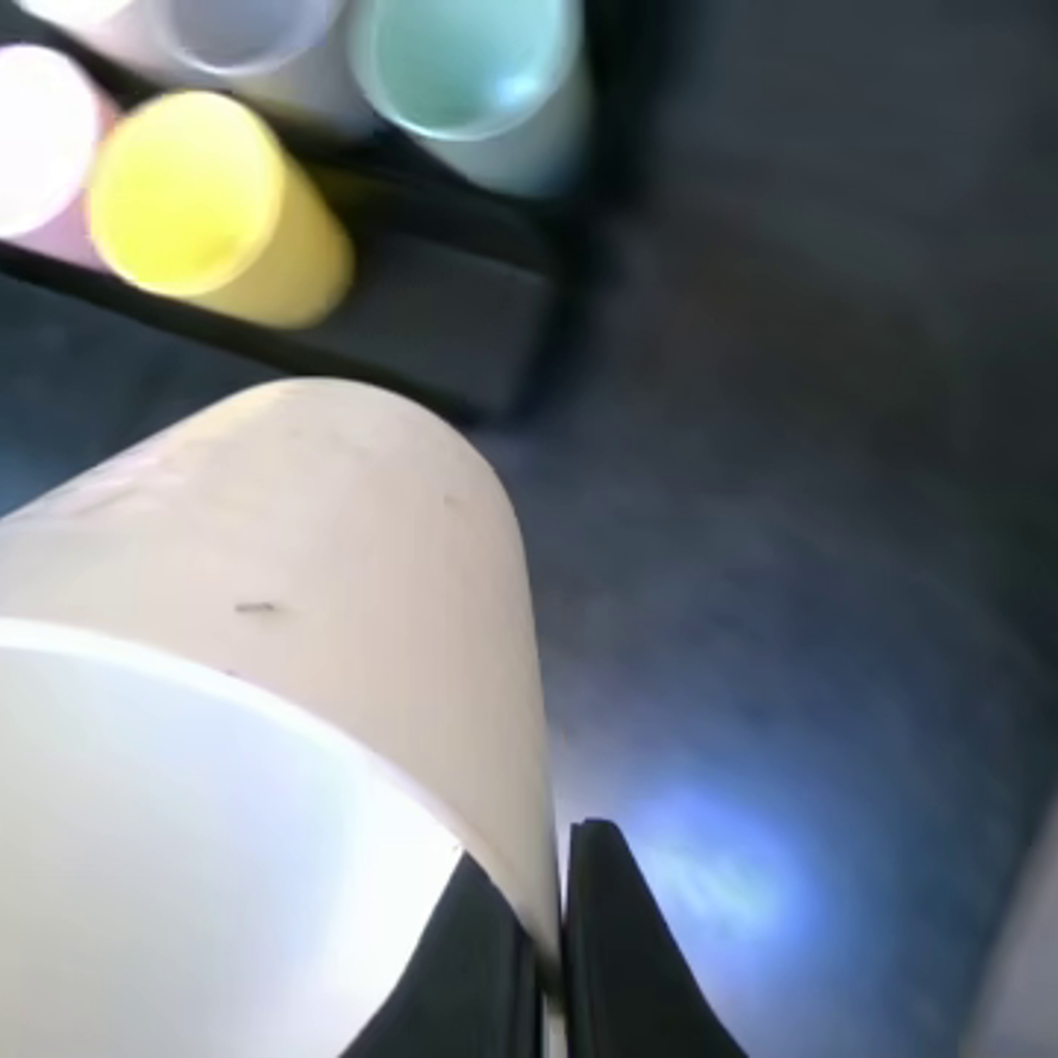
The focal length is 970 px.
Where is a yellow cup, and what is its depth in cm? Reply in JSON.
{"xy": [218, 233], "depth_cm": 35.5}
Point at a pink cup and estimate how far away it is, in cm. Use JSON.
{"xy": [22, 116], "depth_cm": 35.9}
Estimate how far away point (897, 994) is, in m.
0.35
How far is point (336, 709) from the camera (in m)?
0.07
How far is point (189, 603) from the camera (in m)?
0.08
